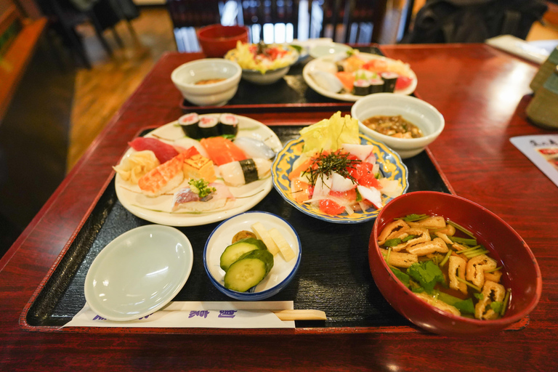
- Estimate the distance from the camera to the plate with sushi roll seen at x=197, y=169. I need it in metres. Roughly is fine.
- about 0.36 meters
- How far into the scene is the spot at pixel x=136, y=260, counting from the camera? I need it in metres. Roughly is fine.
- about 0.29 meters
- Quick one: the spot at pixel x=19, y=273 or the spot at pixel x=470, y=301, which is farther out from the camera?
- the spot at pixel x=19, y=273
